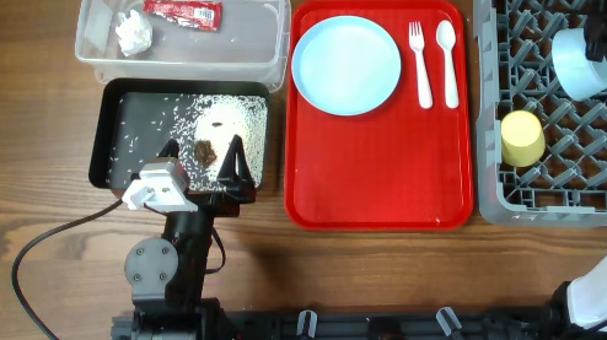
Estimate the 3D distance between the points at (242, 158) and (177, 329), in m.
0.22
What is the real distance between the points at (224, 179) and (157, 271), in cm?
13.6
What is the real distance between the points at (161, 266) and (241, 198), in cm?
15.5
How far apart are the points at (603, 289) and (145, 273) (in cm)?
48.7
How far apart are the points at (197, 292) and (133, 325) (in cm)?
7.7
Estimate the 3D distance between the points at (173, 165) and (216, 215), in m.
0.10
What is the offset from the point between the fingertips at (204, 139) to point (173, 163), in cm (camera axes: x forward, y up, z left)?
1.1, -3.4, 4.5
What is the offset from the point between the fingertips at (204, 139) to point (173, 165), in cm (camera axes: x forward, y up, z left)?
1.1, -3.5, 4.5
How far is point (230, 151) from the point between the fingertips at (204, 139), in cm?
6.2
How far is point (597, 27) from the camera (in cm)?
64.9
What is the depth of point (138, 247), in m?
0.59
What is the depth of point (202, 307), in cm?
64.7
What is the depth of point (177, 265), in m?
0.59
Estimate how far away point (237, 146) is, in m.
0.73
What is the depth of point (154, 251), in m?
0.59
